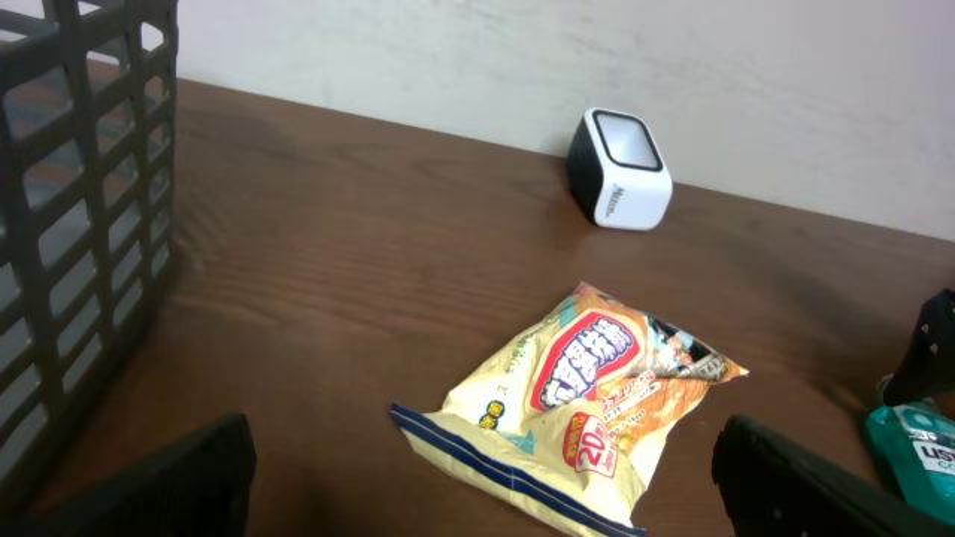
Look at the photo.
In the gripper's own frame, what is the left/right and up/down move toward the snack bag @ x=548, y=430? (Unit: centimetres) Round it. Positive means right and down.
[4, 11]
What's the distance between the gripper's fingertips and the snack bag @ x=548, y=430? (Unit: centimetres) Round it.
17
